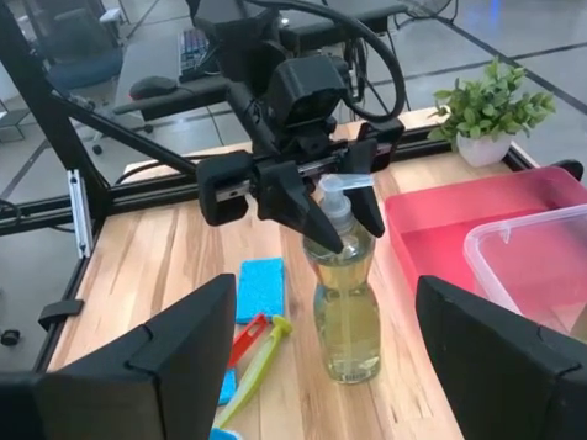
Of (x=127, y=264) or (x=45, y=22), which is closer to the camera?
(x=127, y=264)

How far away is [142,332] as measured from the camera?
0.230 ft

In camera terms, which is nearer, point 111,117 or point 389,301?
point 389,301

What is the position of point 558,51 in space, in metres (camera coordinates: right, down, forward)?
(1.971, -1.259, 2.984)

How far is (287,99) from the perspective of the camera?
0.967 feet

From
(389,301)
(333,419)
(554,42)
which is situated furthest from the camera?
(554,42)

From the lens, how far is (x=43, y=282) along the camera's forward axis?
1.76m

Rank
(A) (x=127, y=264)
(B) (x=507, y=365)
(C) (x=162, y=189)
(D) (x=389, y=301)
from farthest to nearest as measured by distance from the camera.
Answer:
(C) (x=162, y=189)
(A) (x=127, y=264)
(D) (x=389, y=301)
(B) (x=507, y=365)

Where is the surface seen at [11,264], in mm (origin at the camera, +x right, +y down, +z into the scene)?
(-1371, 216, 1893)

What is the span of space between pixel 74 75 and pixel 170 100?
186.2 centimetres

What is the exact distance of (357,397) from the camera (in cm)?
41.5

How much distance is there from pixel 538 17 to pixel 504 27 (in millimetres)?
336

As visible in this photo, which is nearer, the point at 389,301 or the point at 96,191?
the point at 389,301

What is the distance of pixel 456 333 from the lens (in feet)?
0.28

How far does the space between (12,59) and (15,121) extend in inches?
102.16

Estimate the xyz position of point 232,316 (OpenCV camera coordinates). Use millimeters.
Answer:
(-15, 24, 100)

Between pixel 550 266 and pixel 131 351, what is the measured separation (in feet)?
1.48

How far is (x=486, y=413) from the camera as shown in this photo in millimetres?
75

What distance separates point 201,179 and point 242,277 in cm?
24.8

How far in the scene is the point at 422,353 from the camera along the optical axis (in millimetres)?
442

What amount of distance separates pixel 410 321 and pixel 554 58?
324.2cm

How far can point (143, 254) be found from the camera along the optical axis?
2.069 ft

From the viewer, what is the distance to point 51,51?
102.34 inches
